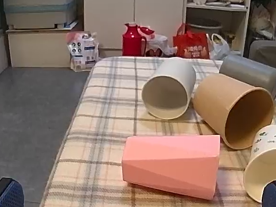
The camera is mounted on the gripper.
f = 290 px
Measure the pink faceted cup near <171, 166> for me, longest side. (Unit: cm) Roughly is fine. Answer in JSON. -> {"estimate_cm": 9}
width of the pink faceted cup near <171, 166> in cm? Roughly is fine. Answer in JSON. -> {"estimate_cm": 6}
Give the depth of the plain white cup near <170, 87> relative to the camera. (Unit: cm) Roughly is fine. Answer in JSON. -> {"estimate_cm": 42}
